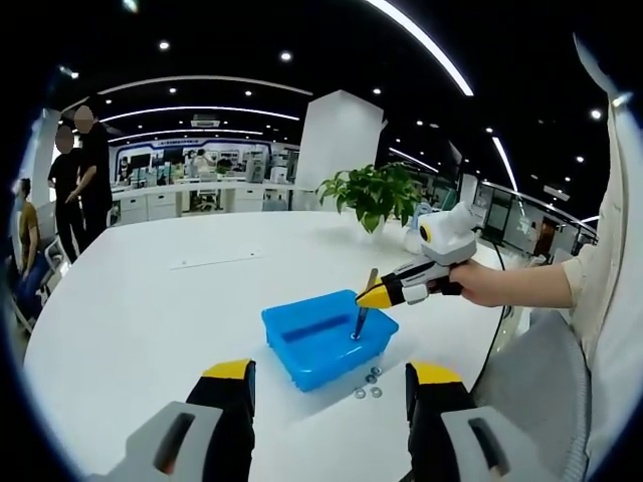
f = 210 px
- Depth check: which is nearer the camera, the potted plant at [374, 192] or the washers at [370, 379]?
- The washers is in front.
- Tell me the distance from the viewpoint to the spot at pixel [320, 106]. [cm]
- 268.8 centimeters or so.
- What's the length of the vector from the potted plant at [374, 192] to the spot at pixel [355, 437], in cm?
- ~66.5 centimeters
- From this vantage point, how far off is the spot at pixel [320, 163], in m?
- Estimated at 2.804 meters.
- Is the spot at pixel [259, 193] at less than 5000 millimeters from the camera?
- yes
